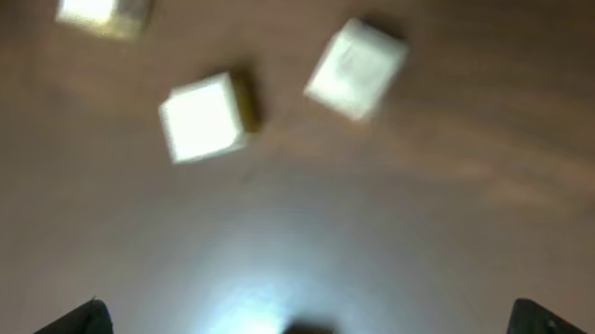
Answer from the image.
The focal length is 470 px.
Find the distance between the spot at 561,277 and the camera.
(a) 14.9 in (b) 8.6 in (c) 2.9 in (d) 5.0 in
b
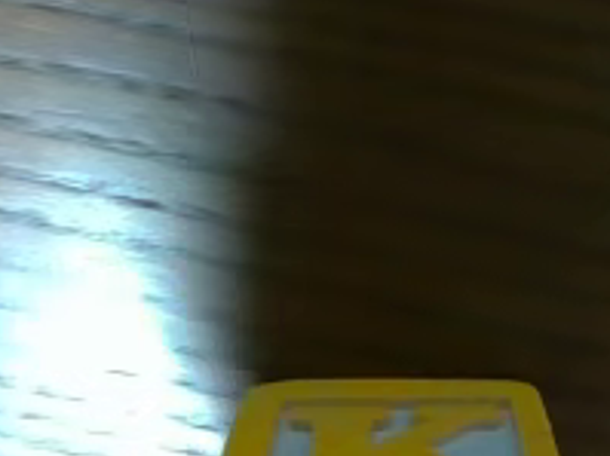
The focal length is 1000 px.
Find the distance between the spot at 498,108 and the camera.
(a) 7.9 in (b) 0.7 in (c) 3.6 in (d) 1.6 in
c
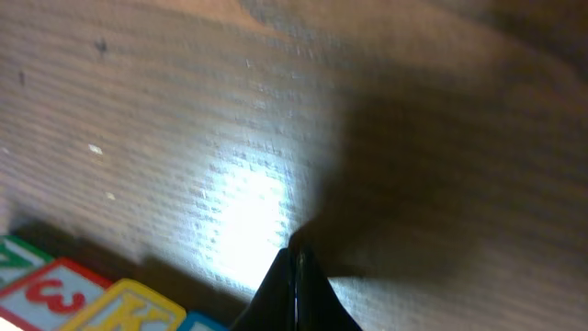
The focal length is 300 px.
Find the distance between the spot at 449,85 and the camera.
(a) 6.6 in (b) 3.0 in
b
